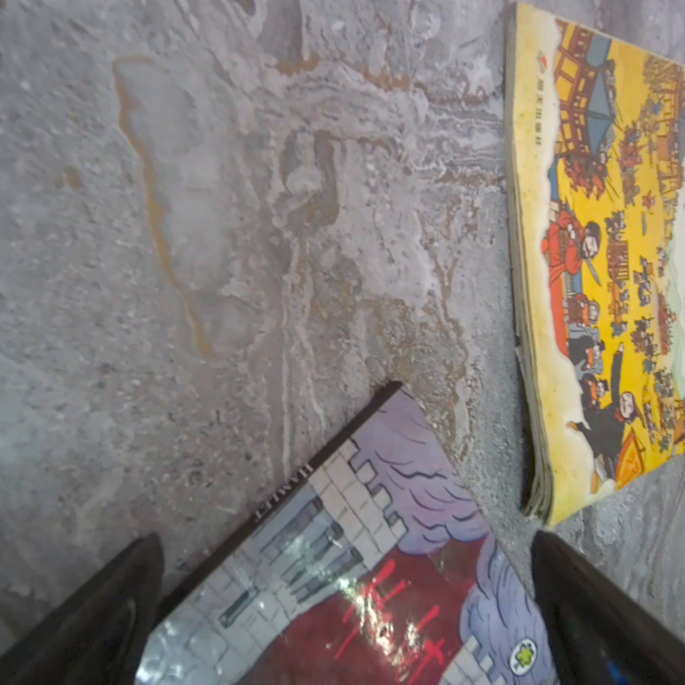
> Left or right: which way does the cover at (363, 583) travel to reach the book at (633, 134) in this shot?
Right
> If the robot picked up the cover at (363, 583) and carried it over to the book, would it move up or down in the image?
Up
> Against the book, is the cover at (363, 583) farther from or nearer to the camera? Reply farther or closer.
Closer
